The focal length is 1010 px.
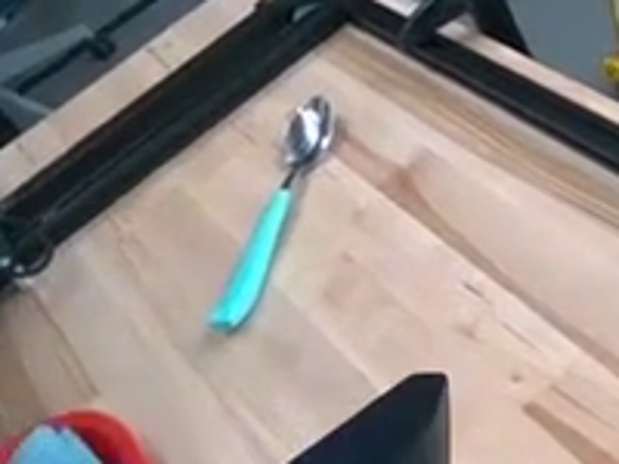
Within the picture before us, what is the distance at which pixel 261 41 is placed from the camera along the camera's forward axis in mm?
841

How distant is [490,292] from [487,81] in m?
0.180

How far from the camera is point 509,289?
1.805 ft

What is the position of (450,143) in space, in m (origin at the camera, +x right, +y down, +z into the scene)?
(0.094, -0.058, 0.659)

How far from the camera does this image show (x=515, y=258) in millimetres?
562

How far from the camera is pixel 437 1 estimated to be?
27.98 inches

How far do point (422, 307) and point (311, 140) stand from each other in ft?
0.616

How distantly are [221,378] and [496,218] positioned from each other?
0.615 ft

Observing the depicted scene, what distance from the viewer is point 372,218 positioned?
2.126ft

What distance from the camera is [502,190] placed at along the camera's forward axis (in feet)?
1.982

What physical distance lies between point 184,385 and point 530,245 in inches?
8.78

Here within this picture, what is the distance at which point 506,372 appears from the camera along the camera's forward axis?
512 millimetres

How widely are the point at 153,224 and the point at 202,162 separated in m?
0.061

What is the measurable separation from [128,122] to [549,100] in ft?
1.195

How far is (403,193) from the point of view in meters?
0.647

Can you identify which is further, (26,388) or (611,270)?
(26,388)

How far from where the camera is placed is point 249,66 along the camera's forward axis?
2.701ft

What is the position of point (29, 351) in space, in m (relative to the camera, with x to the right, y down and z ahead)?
(-0.179, 0.079, 0.722)

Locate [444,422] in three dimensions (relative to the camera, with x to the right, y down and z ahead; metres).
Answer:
(0.014, 0.019, 0.101)

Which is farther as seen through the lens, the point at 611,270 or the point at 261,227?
the point at 261,227
